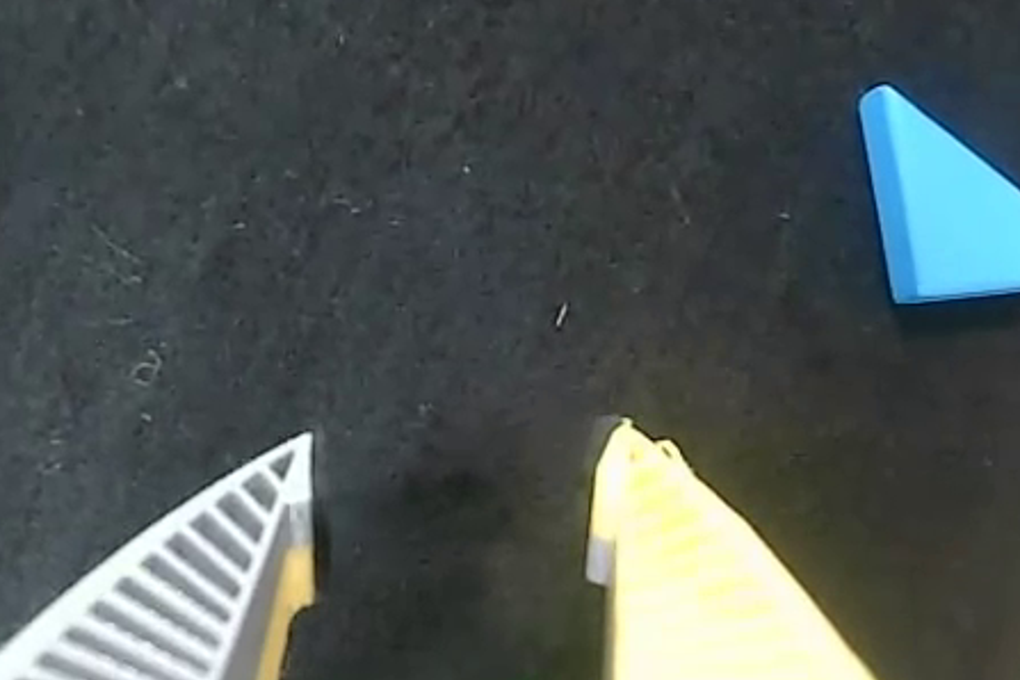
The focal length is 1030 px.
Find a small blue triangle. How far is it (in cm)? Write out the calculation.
Pixel: (966, 236)
Opposite edges: (897, 301), (999, 173)
Size in the image = sqrt((999 - 897)**2 + (301 - 173)**2) = 164 px
Actual size ~ 2.5 cm
Distance = focal length * actual size / size in the image = 1030 * 2.5 / 164 = 15.7 cm
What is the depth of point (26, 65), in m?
0.16
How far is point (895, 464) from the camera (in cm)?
16.3
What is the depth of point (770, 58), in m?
0.17
